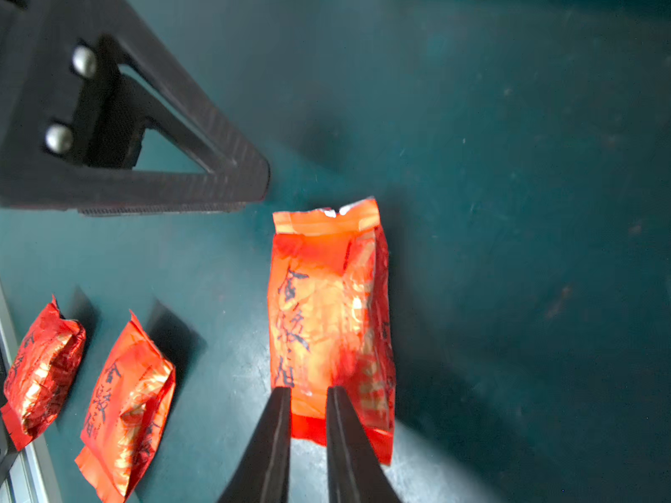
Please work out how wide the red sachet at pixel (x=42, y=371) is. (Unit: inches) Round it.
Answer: approximately 2 in
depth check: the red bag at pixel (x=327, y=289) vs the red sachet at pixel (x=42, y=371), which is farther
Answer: the red sachet
